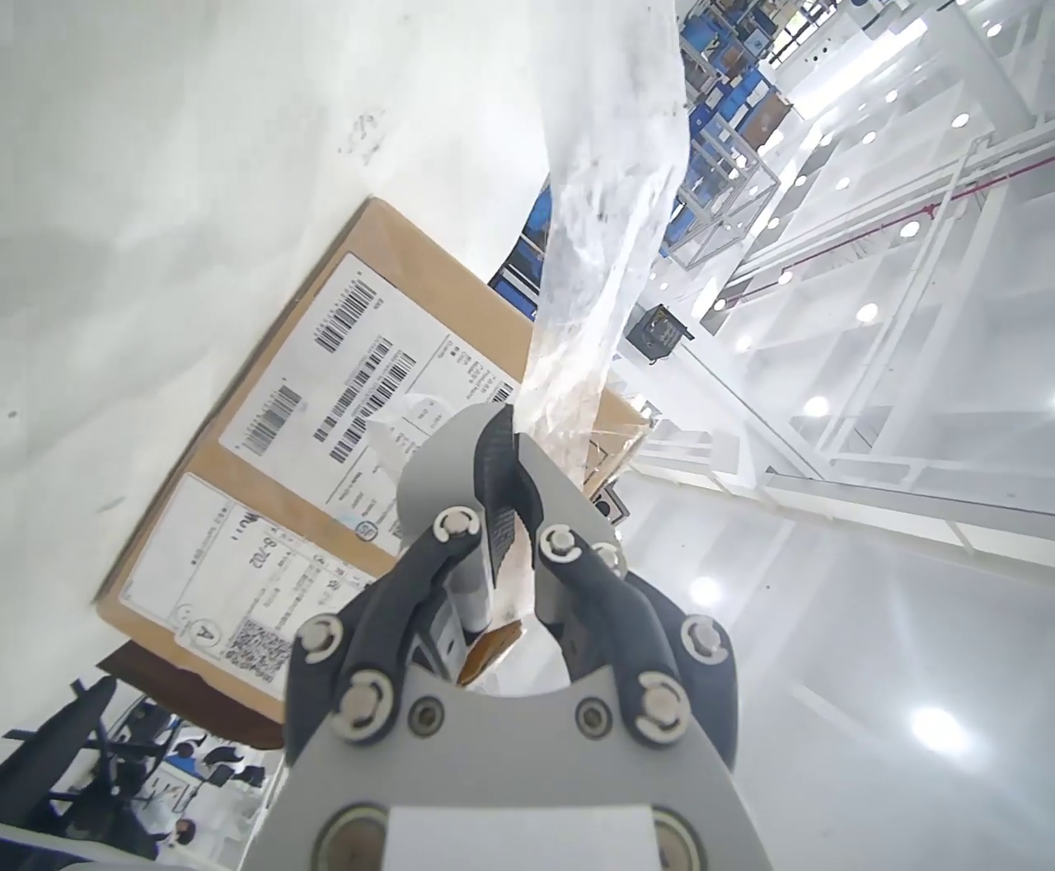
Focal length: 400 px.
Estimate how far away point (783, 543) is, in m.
5.000
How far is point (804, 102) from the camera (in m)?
5.382
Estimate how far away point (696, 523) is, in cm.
626.3
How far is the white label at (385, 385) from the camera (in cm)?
18.1
